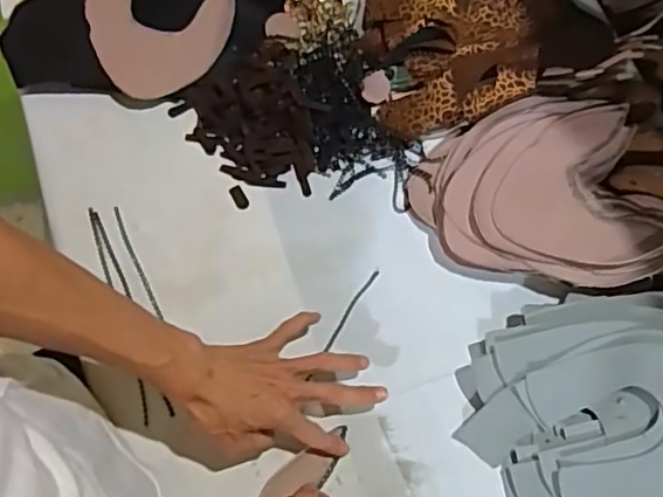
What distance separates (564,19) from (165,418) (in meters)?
0.599

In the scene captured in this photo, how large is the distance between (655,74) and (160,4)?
63.0 centimetres

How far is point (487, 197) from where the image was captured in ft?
2.209

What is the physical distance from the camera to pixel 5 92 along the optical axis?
43.65 inches

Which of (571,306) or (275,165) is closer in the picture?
(571,306)

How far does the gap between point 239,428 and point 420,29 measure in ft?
1.470

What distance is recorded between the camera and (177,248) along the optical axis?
2.285 ft

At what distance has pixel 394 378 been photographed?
657 millimetres

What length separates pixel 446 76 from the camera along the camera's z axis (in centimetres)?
69.5

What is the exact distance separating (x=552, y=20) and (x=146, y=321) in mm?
540

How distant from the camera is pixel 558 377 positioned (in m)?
0.607

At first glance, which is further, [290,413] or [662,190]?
[662,190]

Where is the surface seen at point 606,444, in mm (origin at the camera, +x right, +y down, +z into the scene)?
(242, 173, 586)

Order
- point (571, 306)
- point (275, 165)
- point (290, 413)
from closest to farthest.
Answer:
point (290, 413), point (571, 306), point (275, 165)

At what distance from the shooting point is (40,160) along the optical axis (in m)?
0.731

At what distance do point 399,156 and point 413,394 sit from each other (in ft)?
0.846

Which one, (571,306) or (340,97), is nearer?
(571,306)

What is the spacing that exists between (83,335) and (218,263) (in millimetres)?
260

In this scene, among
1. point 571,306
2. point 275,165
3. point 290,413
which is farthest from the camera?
point 275,165

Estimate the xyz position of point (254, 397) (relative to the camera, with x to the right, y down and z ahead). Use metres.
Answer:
(-0.064, 0.123, 0.553)

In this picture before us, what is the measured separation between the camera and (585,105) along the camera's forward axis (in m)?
0.696

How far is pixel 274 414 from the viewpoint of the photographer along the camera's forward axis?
559 mm

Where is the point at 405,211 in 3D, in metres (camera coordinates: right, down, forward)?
(0.080, -0.041, 0.711)
